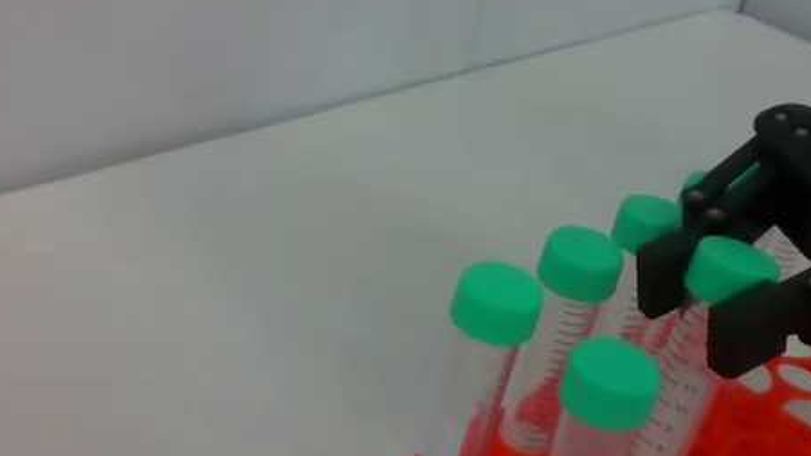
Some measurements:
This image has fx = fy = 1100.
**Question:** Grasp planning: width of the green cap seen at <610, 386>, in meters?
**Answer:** 0.019 meters

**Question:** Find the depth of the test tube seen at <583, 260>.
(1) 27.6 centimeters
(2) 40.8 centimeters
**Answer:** 1

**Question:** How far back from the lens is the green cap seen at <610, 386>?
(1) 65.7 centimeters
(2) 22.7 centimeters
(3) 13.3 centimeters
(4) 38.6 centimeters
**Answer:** 2

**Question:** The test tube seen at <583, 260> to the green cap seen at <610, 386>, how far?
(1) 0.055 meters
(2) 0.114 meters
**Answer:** 1

